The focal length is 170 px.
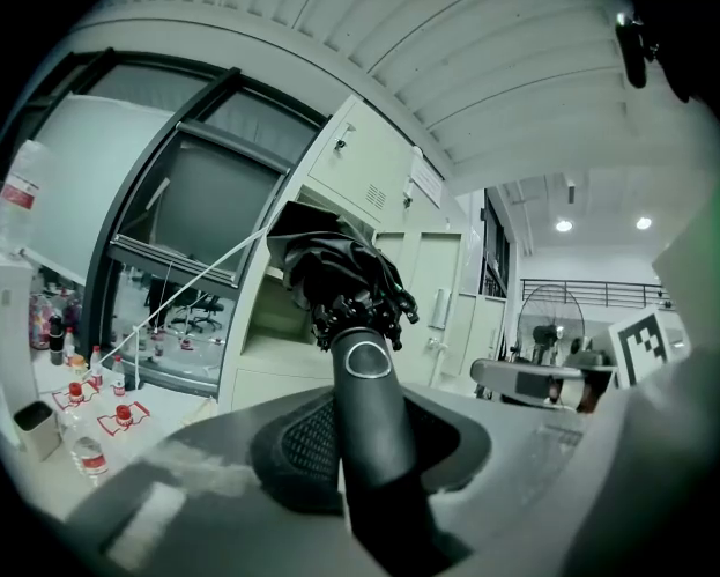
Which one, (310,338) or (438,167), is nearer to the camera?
(310,338)

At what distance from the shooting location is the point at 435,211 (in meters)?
0.682

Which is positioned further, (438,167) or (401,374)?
(438,167)

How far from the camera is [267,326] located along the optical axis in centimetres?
69.6

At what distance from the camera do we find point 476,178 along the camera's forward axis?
3.955ft

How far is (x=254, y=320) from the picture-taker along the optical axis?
2.188 ft

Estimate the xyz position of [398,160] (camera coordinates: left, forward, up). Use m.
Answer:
(-0.140, 0.552, 0.473)

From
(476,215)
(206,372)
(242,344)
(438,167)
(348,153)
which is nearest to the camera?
(242,344)

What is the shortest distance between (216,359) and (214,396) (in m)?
0.239

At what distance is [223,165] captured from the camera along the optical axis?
0.781 meters

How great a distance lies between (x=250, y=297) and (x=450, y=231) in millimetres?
472

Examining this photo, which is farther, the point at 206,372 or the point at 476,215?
the point at 476,215

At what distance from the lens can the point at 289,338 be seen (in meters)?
0.628

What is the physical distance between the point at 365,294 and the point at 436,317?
1.008 ft

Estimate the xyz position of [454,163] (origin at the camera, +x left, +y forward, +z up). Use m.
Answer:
(-0.908, 1.352, 1.202)

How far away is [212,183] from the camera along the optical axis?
0.766 meters

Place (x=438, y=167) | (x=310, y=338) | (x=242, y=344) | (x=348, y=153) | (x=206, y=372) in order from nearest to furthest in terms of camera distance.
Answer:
(x=242, y=344) → (x=348, y=153) → (x=310, y=338) → (x=206, y=372) → (x=438, y=167)

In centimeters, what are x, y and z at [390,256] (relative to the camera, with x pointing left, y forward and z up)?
(-8.1, 46.4, 8.8)

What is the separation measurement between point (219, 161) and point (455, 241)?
134.3cm

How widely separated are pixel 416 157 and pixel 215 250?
3.709ft

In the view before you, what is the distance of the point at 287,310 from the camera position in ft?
2.441

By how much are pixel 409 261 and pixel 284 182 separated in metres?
0.997

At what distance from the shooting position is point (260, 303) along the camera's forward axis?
68.0cm
